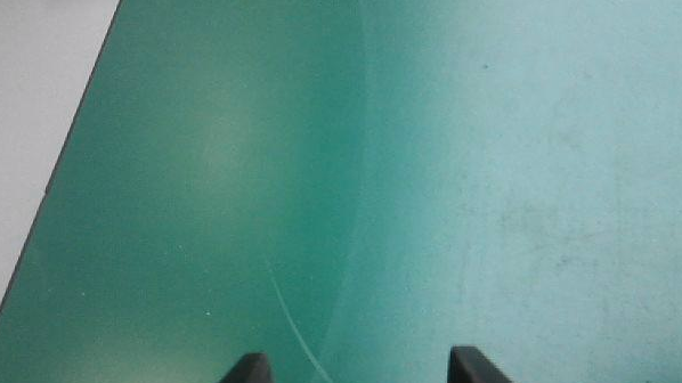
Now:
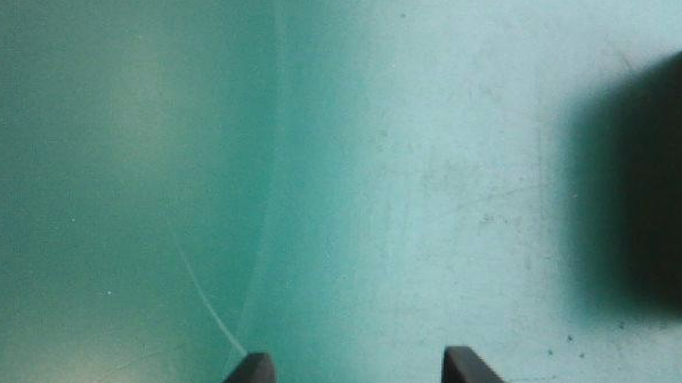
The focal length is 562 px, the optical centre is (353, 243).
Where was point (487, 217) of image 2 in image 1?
[564, 258]
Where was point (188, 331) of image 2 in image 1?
[276, 352]
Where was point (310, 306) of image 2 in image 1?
[389, 335]
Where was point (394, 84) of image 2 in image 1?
[474, 129]
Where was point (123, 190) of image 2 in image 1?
[223, 221]
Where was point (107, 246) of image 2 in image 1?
[207, 271]
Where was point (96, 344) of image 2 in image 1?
[193, 360]
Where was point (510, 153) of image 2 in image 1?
[588, 197]
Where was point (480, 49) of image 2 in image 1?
[560, 97]
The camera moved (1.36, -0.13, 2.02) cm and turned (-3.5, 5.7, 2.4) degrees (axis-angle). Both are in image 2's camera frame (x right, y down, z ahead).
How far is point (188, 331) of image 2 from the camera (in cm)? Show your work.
Same point in image 1: (276, 352)
Lens distortion: small
Corrected for the turn = (276, 352) rotated by (3.5, -5.7, -2.4) degrees = (223, 323)
Shift in x = 223 − 188 = 35 px
Pixels from centre = 223 − 353 = -130 px
Depth = (focal length × move right − pixels from centre × move ahead) ÷ shift = (562 × 1.36 − (-130) × 2.02) ÷ 35 = (764.32 − (-262.6)) ÷ 35 = 1026.92 ÷ 35 = 29.3 cm
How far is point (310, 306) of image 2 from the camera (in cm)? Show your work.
Same point in image 1: (389, 335)
Lens distortion: small
Corrected for the turn = (389, 335) rotated by (3.5, -5.7, -2.4) degrees = (336, 300)
Shift in x = 336 − 310 = 26 px
Pixels from centre = 336 − 353 = -17 px
Depth = (focal length × move right − pixels from centre × move ahead) ÷ shift = (562 × 1.36 − (-17) × 2.02) ÷ 26 = (764.32 − (-34.34)) ÷ 26 = 798.66 ÷ 26 = 30.7 cm
